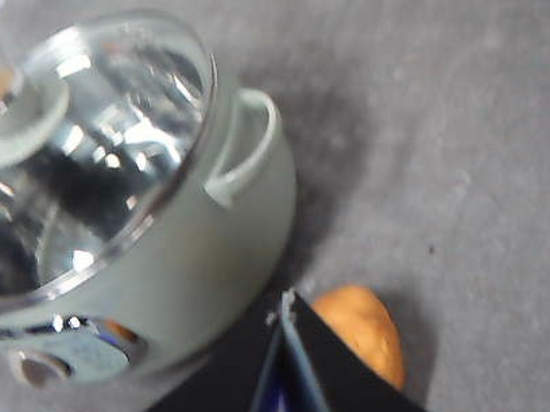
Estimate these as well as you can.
(1) Reading the image from left to right, which do you come to first, the oval orange-brown potato or the lid?
Solution: The lid.
(2) Pushing the lid in a straight line until it touches the oval orange-brown potato: which way does the lid travel in the camera's view, left or right?
Solution: Right.
(3) Does moving the pot @ (103, 220) to the image centre require increasing its x-coordinate?
Solution: Yes.
(4) Reading the picture upward from its lower edge, which comes last, the lid or the oval orange-brown potato?
Solution: The lid.
